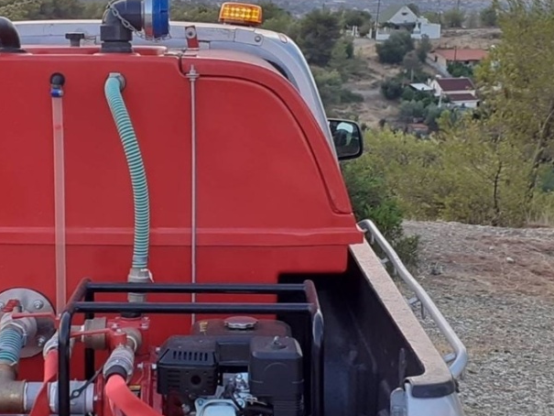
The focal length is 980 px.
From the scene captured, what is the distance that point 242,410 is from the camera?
7.70 ft

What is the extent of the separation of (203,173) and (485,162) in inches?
643

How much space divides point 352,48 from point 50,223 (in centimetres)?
3712

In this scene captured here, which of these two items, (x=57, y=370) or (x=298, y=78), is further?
(x=298, y=78)

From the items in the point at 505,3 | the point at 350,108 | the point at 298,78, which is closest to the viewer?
the point at 298,78

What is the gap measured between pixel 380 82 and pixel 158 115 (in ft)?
141

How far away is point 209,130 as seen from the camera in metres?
2.84

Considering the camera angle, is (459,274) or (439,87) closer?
(459,274)

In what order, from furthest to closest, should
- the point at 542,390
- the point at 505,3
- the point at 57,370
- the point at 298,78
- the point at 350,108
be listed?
1. the point at 350,108
2. the point at 505,3
3. the point at 542,390
4. the point at 298,78
5. the point at 57,370

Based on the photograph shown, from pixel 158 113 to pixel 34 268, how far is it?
59 centimetres

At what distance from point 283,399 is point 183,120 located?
0.90m

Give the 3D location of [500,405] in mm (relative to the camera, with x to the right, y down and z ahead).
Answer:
(1472, 1309, 6676)

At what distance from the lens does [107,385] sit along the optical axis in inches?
87.9

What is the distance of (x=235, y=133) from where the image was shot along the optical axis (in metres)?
2.84

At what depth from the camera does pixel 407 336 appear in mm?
2222

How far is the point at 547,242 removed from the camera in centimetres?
1279

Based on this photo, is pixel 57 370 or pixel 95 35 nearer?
pixel 57 370

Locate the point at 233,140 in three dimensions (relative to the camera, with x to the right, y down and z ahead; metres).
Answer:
(-0.13, -0.20, 2.84)

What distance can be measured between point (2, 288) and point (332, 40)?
1057 inches

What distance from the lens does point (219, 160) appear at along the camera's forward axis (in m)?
2.85

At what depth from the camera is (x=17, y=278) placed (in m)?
2.84

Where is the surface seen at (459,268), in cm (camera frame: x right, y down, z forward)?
(201, 67, 1111)

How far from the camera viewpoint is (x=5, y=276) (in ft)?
9.29
